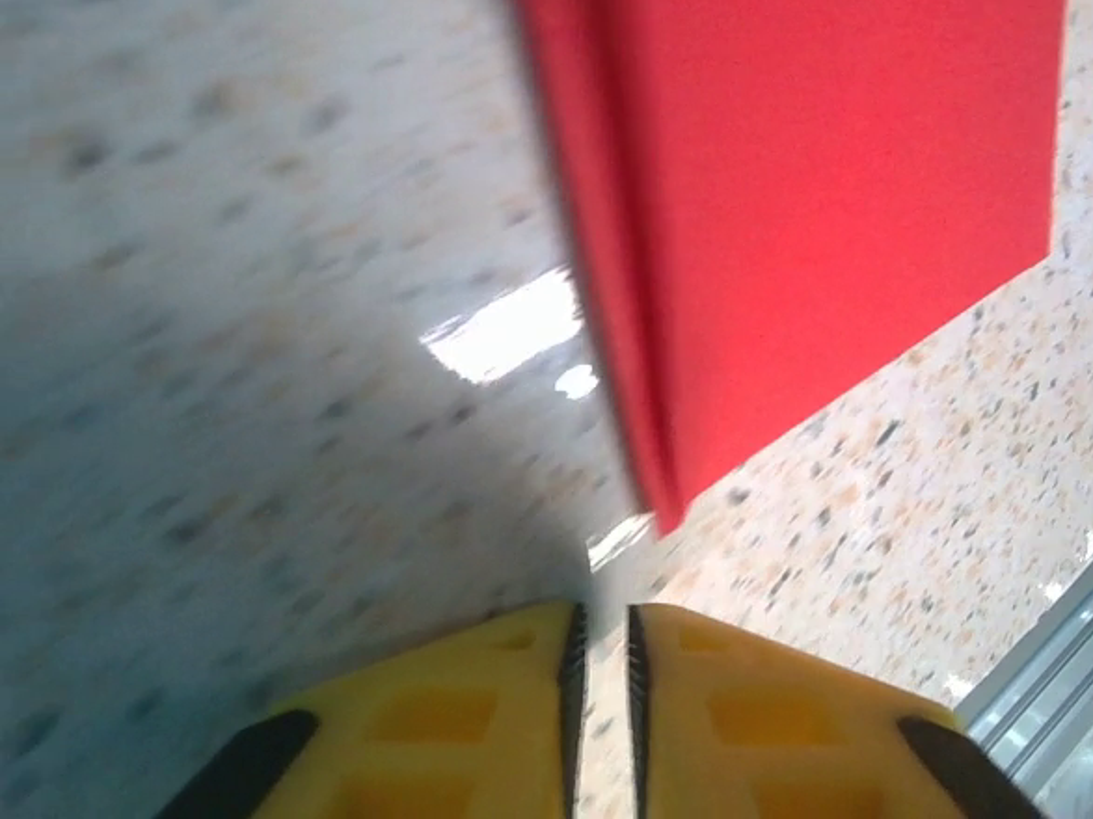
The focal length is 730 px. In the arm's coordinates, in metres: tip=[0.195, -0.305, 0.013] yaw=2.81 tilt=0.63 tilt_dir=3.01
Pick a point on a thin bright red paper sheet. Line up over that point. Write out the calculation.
Thin bright red paper sheet: at (801, 116)
Where the gripper would land: (592, 624)
Gap right in the image ~ 0.030 m
Gap up in the image ~ 0.063 m
Image right, in the arm's axes = (cos(yaw), sin(yaw)) = (cos(2.81), sin(2.81)) = (-0.946, 0.326)
Image up, in the arm's axes = (-sin(yaw), cos(yaw)) = (-0.326, -0.946)
Move = gap right * image right + gap up * image up = 0.030 * (-0.946, 0.326) + 0.063 * (-0.326, -0.946) = (-0.049, -0.050) m
Goal = tip + move = (0.195, -0.305) + (-0.049, -0.050) = (0.146, -0.355) m
Length of the move = sqrt((-0.049)**2 + (-0.050)**2) = 0.070 m
Lined up before moving (within 0.02 m)? 0.070 >= 0.02, so no
